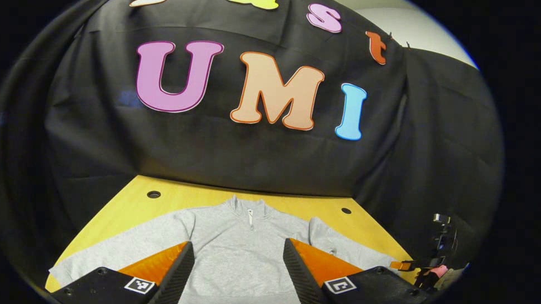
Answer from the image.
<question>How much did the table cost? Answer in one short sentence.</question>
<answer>The photo can't show what the table cost.</answer>
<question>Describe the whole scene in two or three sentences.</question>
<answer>A gray long-sleeved top with a zip at the neck is spread out on a yellowish wooden table, with two gripper fingers reaching in from the bottom of the view. Behind the table hangs a black cloth decorated with large colorful letters. Another small device, mostly black, is at the right edge of the table.</answer>
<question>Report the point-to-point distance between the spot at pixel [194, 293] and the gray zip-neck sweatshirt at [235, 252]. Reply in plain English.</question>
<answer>Straight-line distance, the spot at pixel [194, 293] to the gray zip-neck sweatshirt at [235, 252]: 17.5cm.</answer>
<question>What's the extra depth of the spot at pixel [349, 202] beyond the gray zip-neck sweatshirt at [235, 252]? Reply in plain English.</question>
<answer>Subtracting the depth of the gray zip-neck sweatshirt at [235, 252] from that of the spot at pixel [349, 202] gives 43.9cm.</answer>
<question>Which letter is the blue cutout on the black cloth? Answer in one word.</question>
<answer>I</answer>
